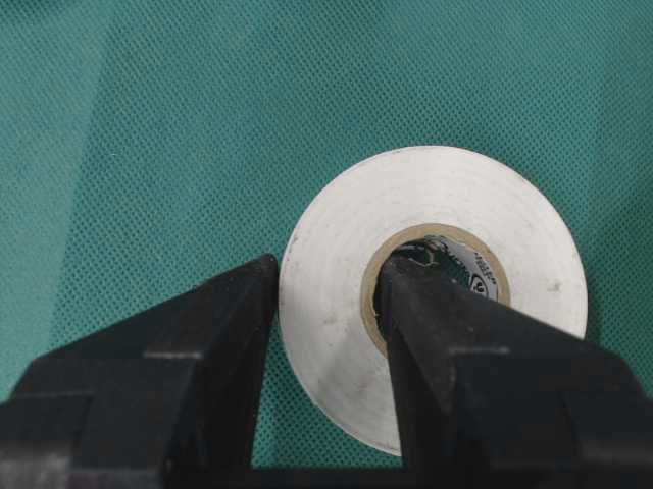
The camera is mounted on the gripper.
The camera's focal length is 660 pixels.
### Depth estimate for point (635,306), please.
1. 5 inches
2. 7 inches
2. 7 inches

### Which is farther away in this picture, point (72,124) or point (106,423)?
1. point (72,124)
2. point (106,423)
1. point (72,124)

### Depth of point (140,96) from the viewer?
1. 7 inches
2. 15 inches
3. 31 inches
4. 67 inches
1. 7 inches

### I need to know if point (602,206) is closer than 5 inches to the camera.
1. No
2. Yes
1. No

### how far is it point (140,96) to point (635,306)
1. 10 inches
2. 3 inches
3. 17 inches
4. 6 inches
4. 6 inches

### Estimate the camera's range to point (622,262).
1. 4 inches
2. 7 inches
2. 7 inches

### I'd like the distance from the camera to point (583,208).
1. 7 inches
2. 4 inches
1. 7 inches

